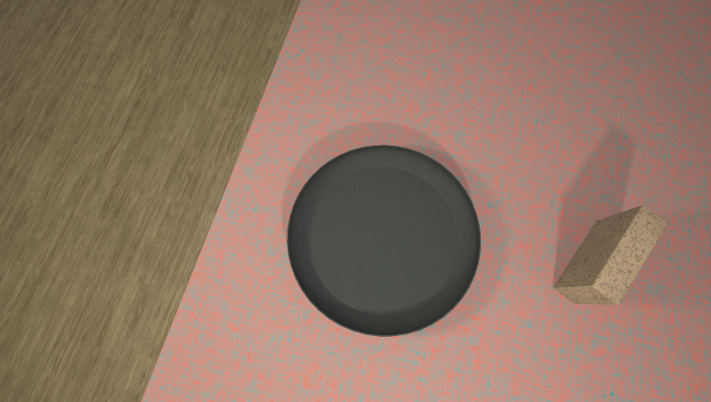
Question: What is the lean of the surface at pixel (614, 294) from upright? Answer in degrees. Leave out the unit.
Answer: 89

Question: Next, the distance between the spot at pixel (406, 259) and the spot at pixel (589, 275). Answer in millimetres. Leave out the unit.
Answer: 198

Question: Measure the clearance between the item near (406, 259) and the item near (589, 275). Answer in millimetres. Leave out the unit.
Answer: 100

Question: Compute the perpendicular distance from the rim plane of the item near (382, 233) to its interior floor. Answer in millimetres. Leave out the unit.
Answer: 22

